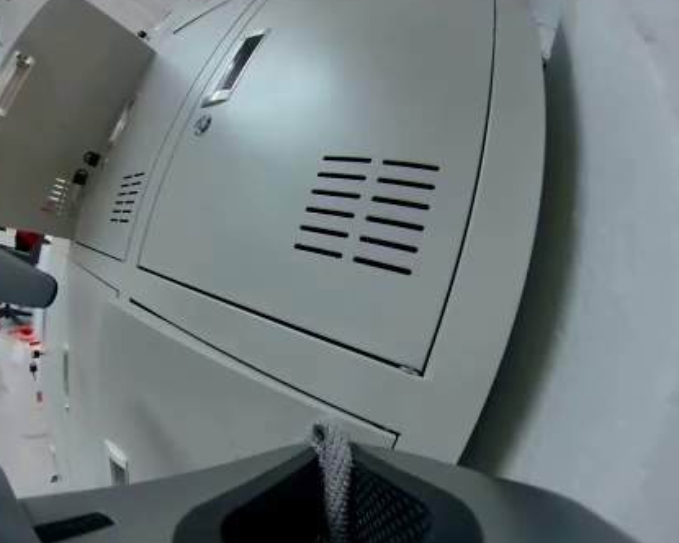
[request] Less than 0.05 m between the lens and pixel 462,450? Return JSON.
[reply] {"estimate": false}
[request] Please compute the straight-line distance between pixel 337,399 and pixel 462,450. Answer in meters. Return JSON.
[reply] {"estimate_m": 0.066}
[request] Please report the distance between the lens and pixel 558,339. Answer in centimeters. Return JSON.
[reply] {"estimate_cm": 9.4}
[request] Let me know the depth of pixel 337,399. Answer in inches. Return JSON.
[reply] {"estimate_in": 4.4}
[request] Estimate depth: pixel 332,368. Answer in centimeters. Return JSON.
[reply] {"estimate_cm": 11.8}
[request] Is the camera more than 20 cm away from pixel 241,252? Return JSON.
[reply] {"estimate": false}
